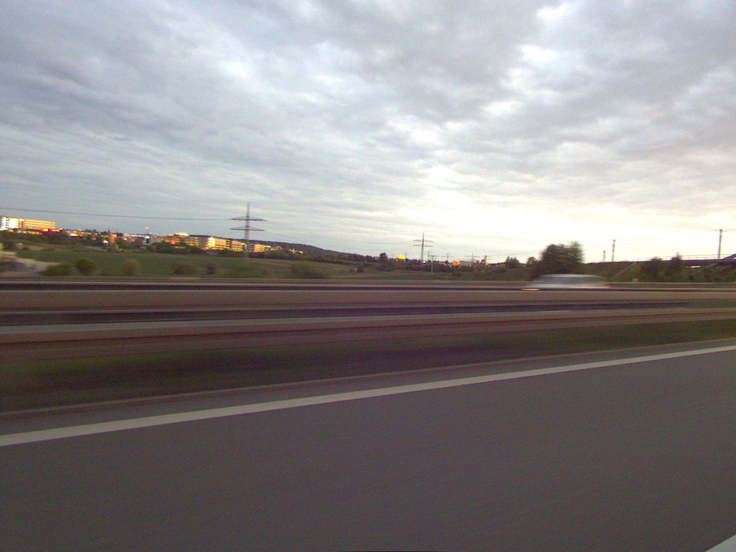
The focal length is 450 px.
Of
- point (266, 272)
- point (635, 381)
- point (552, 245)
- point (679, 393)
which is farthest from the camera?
point (552, 245)

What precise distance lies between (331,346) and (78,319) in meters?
4.40

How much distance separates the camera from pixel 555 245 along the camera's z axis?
228ft

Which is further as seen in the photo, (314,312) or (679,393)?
(314,312)

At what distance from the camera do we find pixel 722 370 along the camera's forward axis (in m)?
7.54

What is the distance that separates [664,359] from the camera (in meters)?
8.40

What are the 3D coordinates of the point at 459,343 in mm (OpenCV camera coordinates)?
(1734, 1224, 8410)

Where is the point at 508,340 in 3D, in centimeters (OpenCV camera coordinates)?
(275, 121, 871)

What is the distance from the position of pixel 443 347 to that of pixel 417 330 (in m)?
1.36

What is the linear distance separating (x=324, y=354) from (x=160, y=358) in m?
2.23

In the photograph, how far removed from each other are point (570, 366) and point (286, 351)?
4.82m

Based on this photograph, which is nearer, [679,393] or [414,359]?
[679,393]

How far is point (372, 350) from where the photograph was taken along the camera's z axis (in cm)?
745

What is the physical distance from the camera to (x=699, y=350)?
9.63 meters

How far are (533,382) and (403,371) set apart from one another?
1924 millimetres

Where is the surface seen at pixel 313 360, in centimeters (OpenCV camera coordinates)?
(-81, 122, 684)

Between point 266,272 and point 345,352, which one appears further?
point 266,272

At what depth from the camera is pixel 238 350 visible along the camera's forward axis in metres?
6.28

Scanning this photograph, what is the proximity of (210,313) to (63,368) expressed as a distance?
2.87 m

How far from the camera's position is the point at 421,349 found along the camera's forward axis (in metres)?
7.94

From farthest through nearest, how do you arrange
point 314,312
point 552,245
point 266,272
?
point 552,245
point 266,272
point 314,312

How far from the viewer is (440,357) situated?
7725mm

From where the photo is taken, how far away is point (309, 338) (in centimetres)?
653
